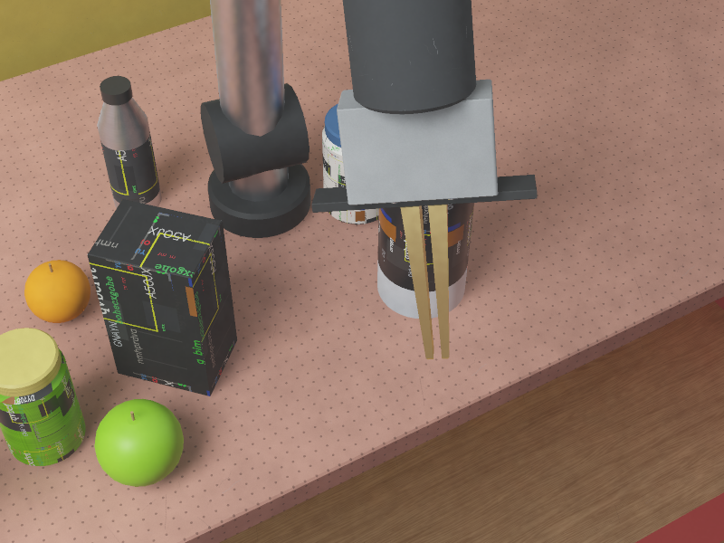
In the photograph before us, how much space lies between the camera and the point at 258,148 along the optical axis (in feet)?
3.586

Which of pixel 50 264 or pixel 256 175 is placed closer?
pixel 50 264

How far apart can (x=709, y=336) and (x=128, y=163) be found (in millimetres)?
1476

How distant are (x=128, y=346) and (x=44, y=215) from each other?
10.00 inches

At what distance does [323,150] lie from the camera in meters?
1.134

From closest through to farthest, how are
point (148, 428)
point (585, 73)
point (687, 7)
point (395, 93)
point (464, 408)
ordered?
point (395, 93), point (148, 428), point (464, 408), point (585, 73), point (687, 7)

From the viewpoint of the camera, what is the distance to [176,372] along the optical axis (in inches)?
40.05

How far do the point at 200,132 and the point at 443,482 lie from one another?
38.30 inches

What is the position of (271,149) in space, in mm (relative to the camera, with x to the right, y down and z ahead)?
(-89, -119, 1099)

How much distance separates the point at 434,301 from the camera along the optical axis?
1079mm

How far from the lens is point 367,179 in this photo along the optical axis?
655mm

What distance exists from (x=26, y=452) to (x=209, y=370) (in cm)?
17.1

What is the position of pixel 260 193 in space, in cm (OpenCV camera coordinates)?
(-10.4, -8.0, 114.8)

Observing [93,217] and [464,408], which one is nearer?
[464,408]

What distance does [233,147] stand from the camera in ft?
3.556

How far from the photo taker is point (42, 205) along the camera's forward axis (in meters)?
1.200

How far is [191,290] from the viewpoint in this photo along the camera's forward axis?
923 millimetres
